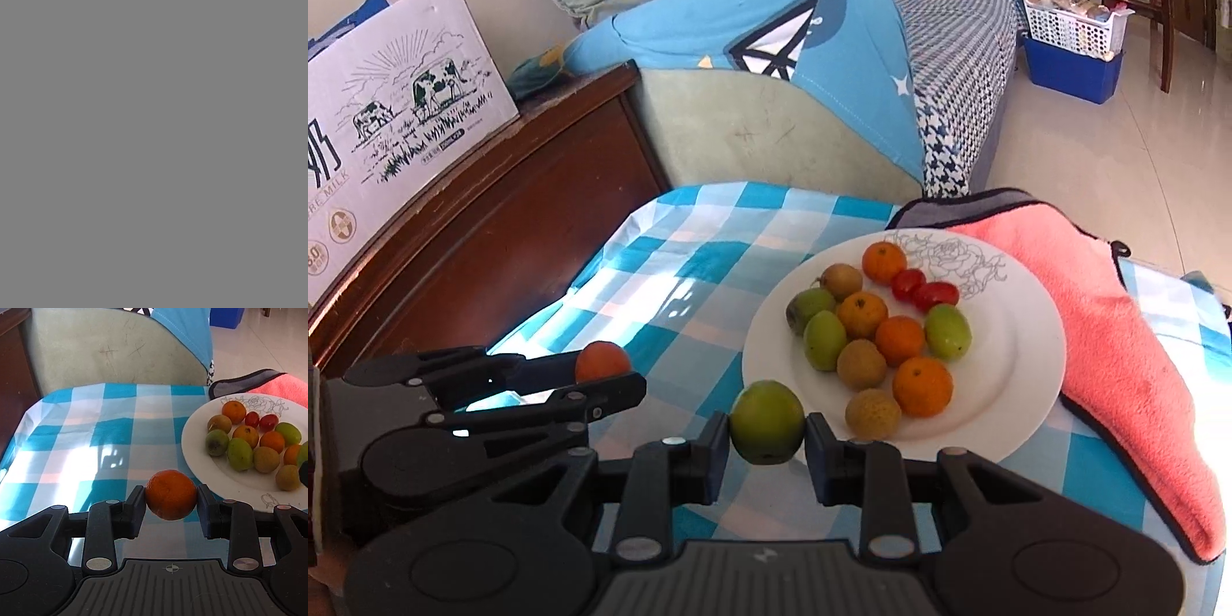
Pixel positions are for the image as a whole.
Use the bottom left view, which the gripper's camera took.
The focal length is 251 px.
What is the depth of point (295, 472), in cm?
22.8
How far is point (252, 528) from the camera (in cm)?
7.9
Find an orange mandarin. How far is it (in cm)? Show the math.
Position in the image: (171, 494)
Edge pixels: (171, 469), (171, 520)
Apparent size = 520 − 469 = 51 px
Physical size ≈ 2.9 cm
Distance from the camera = focal length × physical size / apparent size = 251 × 2.9 / 51 = 14.3 cm
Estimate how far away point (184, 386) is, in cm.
41.6
